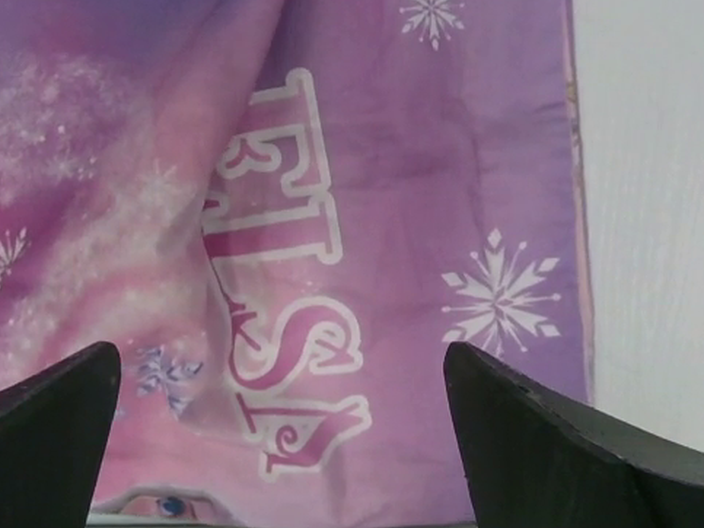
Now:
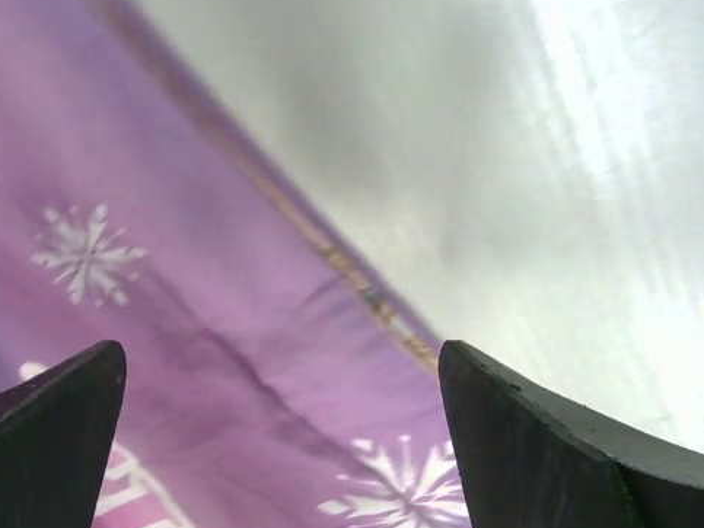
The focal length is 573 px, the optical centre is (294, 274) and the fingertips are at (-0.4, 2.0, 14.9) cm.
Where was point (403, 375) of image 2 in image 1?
[562, 186]
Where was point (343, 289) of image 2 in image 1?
[563, 110]
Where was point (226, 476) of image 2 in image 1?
[404, 215]
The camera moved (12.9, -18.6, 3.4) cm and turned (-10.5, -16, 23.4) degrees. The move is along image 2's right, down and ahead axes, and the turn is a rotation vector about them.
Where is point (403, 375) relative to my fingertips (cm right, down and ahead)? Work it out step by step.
Match in image 1: (562, 186)
Lens distortion: small
With the camera's turn undone = (562, 186) rotated by (10.5, 16, -23.4) degrees = (716, -120)
Parallax in y = -120 - 375 = -495 px
Pixels from centre = -120 - 274 = -394 px
Depth = (focal length · move down - pixels from centre · move ahead) / parallax = (573 · (-18.6) - (-394) · 3.4) / (-495) = (-10657.8 - (-1339.6)) / (-495) = -9318.2 / (-495) = 18.8 cm
Right of the camera = (x - centre x) · depth / focal length = (403 - 294) · 18.8 / 573 = 3.6 cm
Down from the camera = (y - centre y) · depth / focal length = (375 - 274) · 18.8 / 573 = 3.3 cm
Offset = (right, down, depth) - fingertips = (3.6, 3.3, 18.8) - (-0.4, 2.0, 14.9) = (4.0, 1.3, 3.9) cm
Would closing now pinch that exact spot? no
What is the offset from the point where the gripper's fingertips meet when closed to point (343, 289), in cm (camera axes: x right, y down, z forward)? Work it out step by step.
Match in image 1: (563, 110)
Lens distortion: small
With the camera's turn undone = (563, 110) rotated by (10.5, 16, -23.4) degrees = (685, -218)
Parallax in y = -218 - 289 = -507 px
Pixels from centre = -218 - 274 = -492 px
Depth = (focal length · move down - pixels from centre · move ahead) / parallax = (573 · (-18.6) - (-492) · 3.4) / (-507) = (-10657.8 - (-1672.8)) / (-507) = -8985 / (-507) = 17.7 cm
Right of the camera = (x - centre x) · depth / focal length = (343 - 294) · 17.7 / 573 = 1.5 cm
Down from the camera = (y - centre y) · depth / focal length = (289 - 274) · 17.7 / 573 = 0.5 cm
Offset = (right, down, depth) - fingertips = (1.5, 0.5, 17.7) - (-0.4, 2.0, 14.9) = (1.9, -1.5, 2.8) cm
Would closing now pinch that exact spot? no
